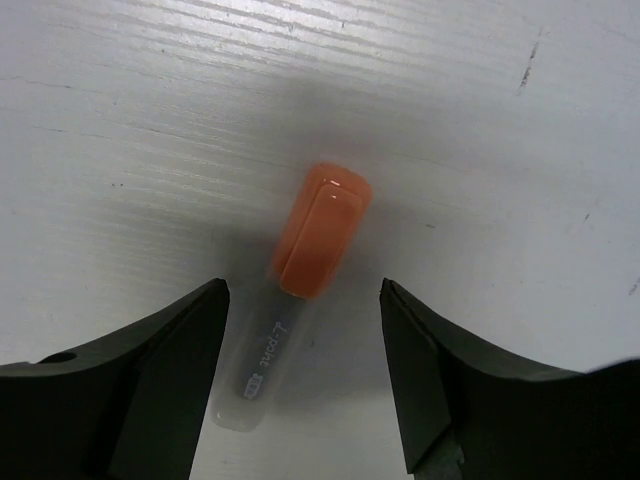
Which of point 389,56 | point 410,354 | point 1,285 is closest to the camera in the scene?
point 410,354

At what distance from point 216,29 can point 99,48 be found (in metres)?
0.037

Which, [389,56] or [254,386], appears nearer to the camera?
[389,56]

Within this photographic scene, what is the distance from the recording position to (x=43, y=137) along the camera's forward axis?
129mm

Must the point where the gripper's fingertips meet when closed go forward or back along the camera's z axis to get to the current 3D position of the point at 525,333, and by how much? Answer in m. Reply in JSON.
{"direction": "forward", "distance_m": 0.022}

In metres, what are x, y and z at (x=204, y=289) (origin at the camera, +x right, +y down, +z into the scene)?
(-0.039, 0.015, 0.131)

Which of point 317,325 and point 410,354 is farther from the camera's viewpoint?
point 317,325

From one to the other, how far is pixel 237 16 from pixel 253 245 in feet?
0.249

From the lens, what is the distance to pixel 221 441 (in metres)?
0.185

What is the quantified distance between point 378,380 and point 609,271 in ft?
0.355

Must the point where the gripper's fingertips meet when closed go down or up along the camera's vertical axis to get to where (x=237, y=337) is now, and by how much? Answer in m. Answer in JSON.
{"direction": "down", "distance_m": 0.022}

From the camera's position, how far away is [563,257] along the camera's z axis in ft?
0.519

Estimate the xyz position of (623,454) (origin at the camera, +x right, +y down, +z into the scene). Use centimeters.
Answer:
(2.9, 2.0, 3.7)

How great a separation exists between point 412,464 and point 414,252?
0.248 feet

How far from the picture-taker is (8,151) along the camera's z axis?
0.426ft

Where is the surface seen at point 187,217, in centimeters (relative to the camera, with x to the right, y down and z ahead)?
(-4.8, -1.0, 14.2)

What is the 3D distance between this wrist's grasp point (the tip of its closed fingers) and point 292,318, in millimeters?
15

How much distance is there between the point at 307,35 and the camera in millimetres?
122

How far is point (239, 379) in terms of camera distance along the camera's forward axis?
0.171 meters

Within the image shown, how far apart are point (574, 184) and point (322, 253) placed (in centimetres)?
10.0

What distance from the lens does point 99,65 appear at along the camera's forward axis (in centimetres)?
12.2

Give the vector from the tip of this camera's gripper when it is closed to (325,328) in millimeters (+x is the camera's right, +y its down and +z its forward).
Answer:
(8, 18, 15)

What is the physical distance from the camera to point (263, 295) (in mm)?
155

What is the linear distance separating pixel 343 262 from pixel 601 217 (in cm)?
10.3

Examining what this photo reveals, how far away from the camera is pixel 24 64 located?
0.120 metres

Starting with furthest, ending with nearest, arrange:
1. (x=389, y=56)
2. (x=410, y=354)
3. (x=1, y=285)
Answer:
(x=1, y=285) → (x=389, y=56) → (x=410, y=354)
